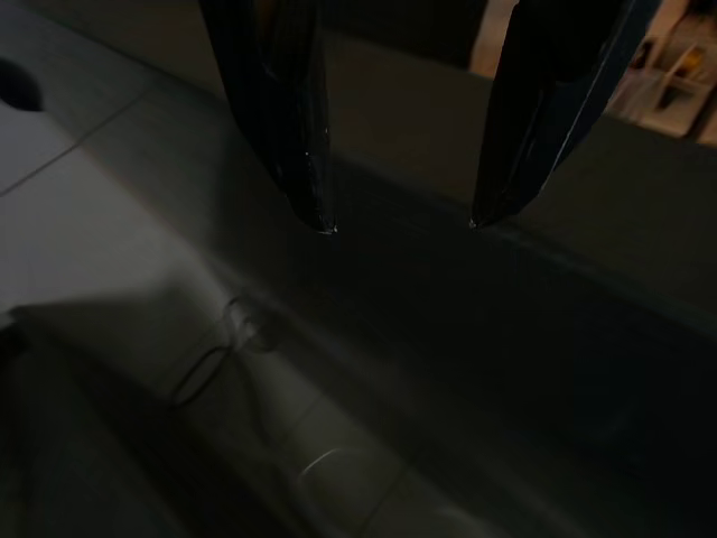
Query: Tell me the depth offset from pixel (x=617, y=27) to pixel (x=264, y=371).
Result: Pixel (x=264, y=371) is 30.4 in farther back.
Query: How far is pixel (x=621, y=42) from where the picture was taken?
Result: 2.5 in.
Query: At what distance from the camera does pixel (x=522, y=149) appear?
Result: Maybe 3.1 in.
